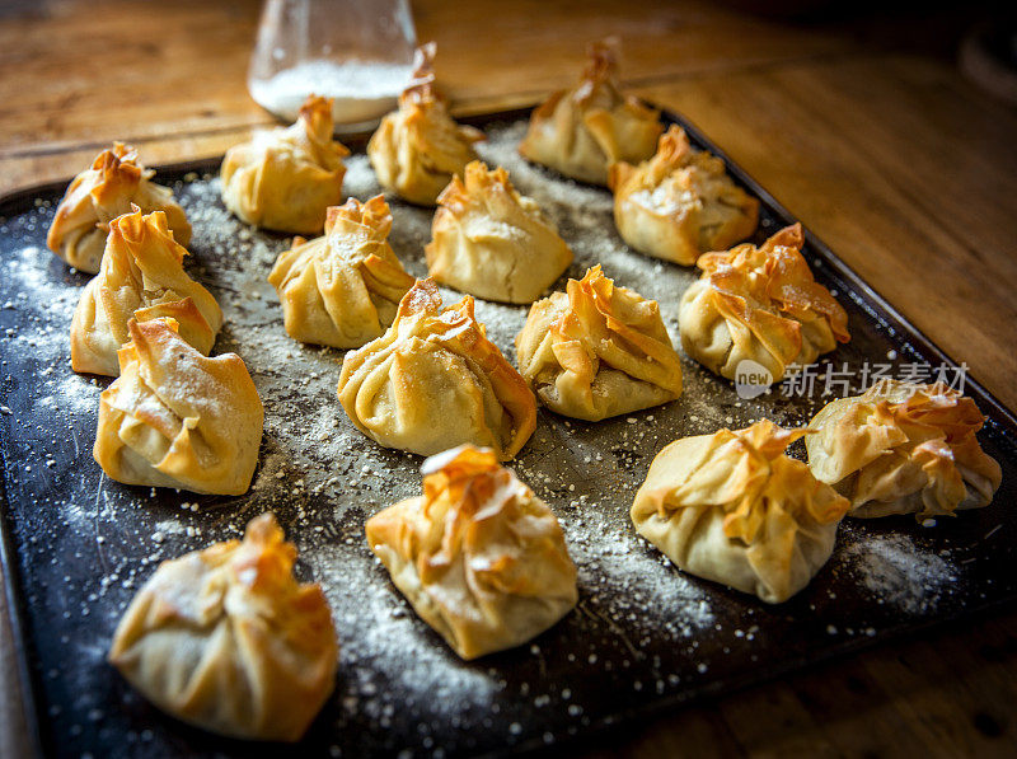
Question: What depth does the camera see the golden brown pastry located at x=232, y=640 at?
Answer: 40.3 centimetres.

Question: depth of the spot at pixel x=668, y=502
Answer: 45.9 centimetres.

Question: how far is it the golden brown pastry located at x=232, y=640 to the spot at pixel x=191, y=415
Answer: 9.6 centimetres.

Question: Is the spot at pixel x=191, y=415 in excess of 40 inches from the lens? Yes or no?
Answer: No.

